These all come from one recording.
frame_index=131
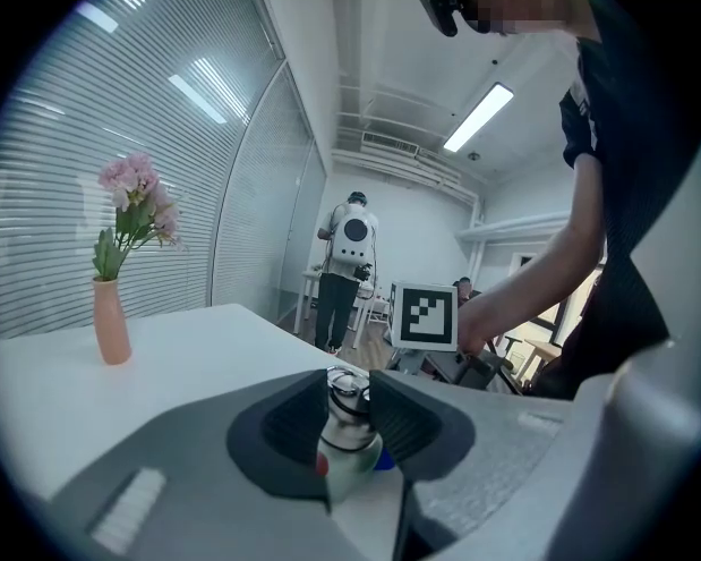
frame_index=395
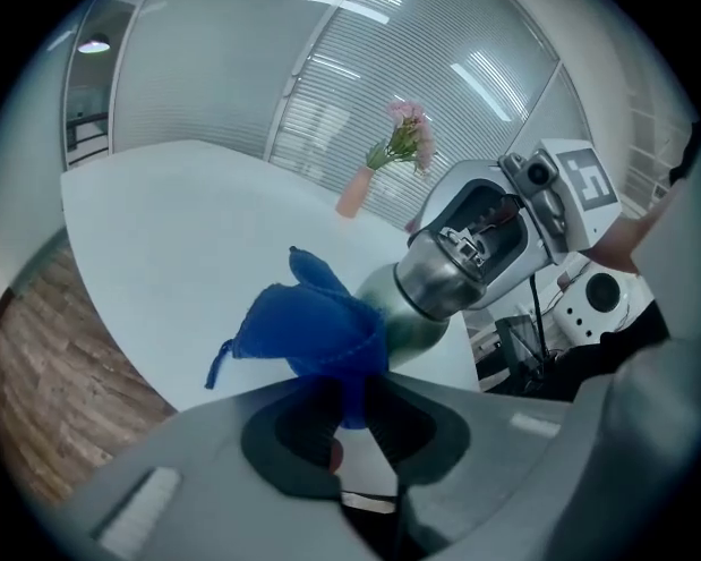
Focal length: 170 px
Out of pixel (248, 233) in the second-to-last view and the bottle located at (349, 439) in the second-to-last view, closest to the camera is the bottle located at (349, 439) in the second-to-last view.
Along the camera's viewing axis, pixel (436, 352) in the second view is 0.2 m out.
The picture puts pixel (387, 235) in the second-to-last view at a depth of 3.0 m.
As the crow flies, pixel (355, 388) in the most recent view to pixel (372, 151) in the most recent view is 0.4 m.
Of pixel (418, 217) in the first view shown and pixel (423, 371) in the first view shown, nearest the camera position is pixel (423, 371) in the first view shown.
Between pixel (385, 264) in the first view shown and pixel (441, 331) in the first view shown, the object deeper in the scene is pixel (385, 264) in the first view shown.
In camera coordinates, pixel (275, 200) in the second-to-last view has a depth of 1.4 m.
